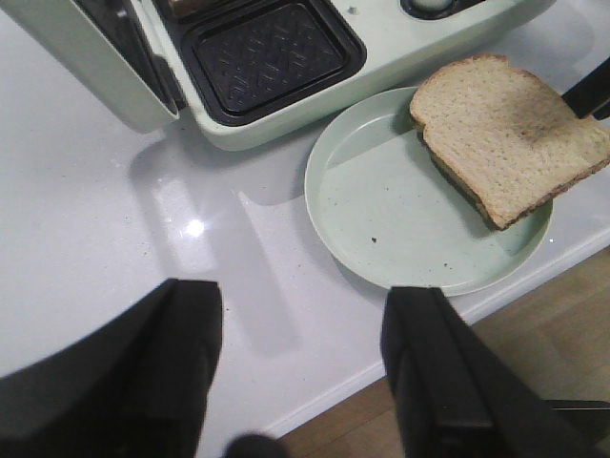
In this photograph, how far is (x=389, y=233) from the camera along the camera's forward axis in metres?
0.372

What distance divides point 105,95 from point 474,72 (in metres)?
0.292

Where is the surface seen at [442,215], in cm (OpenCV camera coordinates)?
(11.0, 0.4, 37.6)

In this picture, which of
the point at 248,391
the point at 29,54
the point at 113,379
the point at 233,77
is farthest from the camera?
the point at 29,54

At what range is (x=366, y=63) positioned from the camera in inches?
14.87

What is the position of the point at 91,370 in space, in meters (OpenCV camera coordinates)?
(-0.034, 0.026, 0.076)

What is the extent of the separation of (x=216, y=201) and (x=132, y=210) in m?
0.074

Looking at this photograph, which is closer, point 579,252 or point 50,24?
point 50,24

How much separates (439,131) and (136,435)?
0.351 m

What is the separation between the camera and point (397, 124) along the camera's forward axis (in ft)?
1.374

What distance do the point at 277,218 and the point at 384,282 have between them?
10.3cm

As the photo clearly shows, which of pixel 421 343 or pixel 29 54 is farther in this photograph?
pixel 29 54

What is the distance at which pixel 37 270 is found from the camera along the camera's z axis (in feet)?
1.284

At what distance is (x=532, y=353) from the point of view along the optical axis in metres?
1.048

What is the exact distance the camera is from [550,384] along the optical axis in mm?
1015

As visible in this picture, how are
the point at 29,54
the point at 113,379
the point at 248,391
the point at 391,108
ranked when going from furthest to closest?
the point at 29,54 → the point at 391,108 → the point at 248,391 → the point at 113,379

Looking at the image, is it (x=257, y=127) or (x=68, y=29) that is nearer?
(x=68, y=29)

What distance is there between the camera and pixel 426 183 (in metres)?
0.392

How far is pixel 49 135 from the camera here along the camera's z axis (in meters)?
0.459

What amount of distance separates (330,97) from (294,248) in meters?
0.124

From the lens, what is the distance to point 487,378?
8.3 cm

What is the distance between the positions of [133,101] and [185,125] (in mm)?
154

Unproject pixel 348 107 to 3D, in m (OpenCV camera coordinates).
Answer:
(0.038, -0.091, 0.418)
